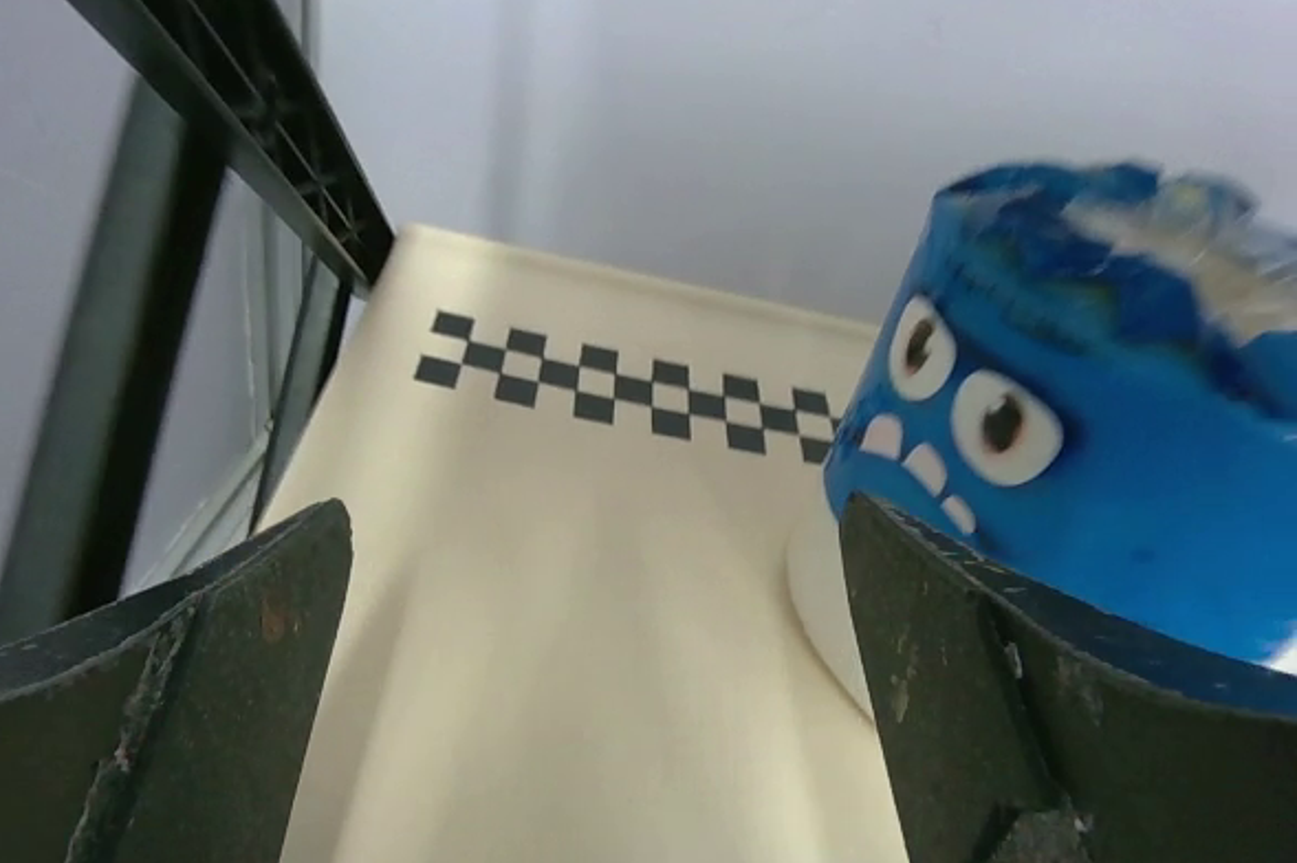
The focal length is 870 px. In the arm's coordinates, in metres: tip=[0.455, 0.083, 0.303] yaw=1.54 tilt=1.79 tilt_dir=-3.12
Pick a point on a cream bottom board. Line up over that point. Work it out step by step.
Cream bottom board: pixel (584, 729)
Going straight down, the gripper lands at: (542, 707)
Offset right in the picture ≈ 0.009 m
Offset up in the picture ≈ -0.004 m
Picture right, in the arm's axes = (cos(yaw), sin(yaw)) = (cos(1.54), sin(1.54)) = (0.031, 1.000)
Picture up, in the arm's axes = (-sin(yaw), cos(yaw)) = (-1.000, 0.031)
Move = offset right × picture right + offset up × picture up = 0.009 × (0.031, 1.000) + (-0.004) × (-1.000, 0.031) = (0.004, 0.009) m
Target = tip + move = (0.455, 0.083) + (0.004, 0.009) = (0.459, 0.092) m
Distance to move = √(0.004² + 0.009²) = 0.010 m
Lined up before the move (within 0.02 m)? 0.010 < 0.02, so yes
